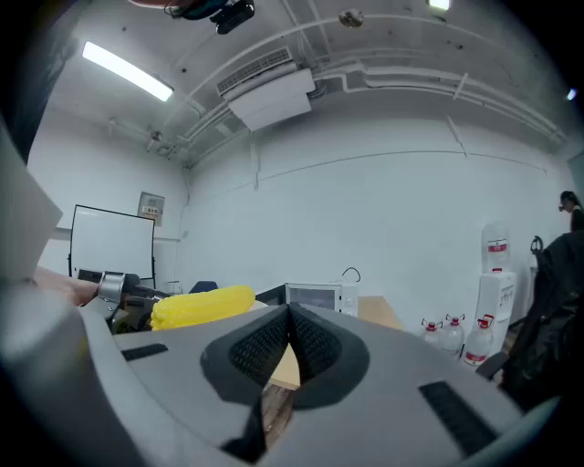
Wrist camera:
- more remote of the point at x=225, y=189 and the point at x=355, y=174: the point at x=225, y=189
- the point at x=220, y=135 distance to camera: 175.0 centimetres
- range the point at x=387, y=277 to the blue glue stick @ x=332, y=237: no blue glue stick in view
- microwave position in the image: x=317, y=296
